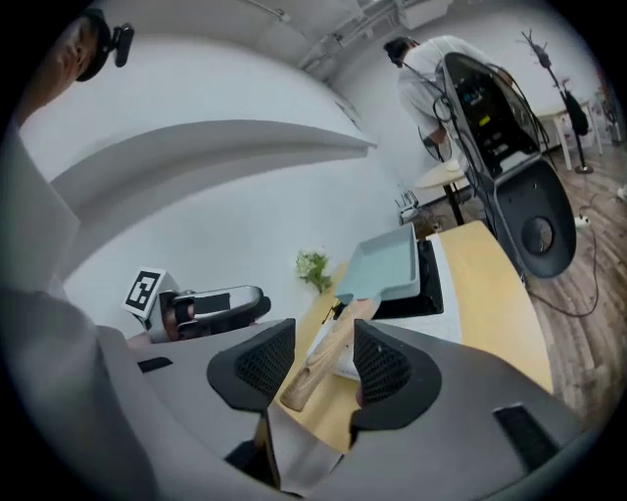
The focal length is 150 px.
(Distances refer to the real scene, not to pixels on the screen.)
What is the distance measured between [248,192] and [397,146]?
2608 millimetres

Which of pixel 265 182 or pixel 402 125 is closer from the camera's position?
pixel 265 182

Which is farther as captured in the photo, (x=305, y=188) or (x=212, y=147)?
(x=305, y=188)

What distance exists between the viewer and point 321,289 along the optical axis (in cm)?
58.8

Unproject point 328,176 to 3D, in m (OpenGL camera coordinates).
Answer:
(0.081, 0.477, -0.924)

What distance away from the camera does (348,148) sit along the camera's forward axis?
54.59 inches

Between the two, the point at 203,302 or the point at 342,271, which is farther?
the point at 342,271

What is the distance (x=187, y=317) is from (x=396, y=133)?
2970mm

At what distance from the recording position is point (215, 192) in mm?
428

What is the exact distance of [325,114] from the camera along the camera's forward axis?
37.06 inches

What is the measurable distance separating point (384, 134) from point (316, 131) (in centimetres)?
202.4

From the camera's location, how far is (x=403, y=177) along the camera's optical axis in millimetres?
2203

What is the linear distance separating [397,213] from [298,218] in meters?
1.65

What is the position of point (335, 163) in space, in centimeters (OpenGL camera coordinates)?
(14.7, 65.6, -105.1)

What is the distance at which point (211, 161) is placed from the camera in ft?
1.42

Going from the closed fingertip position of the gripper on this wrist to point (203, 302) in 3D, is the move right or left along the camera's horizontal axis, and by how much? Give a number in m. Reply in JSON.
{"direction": "left", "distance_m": 0.107}

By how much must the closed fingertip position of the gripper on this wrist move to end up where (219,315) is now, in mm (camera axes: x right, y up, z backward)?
(-89, -14, -17)

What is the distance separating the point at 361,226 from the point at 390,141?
210.0cm

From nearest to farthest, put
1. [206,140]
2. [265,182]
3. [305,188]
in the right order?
[206,140] → [265,182] → [305,188]

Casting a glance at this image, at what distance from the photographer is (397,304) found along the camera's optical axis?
0.724 ft

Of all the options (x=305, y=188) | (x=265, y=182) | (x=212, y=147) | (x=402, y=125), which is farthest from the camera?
(x=402, y=125)

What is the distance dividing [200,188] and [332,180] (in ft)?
2.56

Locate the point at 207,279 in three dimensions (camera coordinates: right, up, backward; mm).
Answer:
(-306, -87, -355)

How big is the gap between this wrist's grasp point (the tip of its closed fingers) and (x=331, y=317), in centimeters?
22.1

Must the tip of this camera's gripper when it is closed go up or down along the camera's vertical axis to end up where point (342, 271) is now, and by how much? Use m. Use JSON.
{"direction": "down", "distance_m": 0.048}

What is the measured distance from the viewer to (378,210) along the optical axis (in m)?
1.33

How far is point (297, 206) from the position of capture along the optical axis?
660 mm
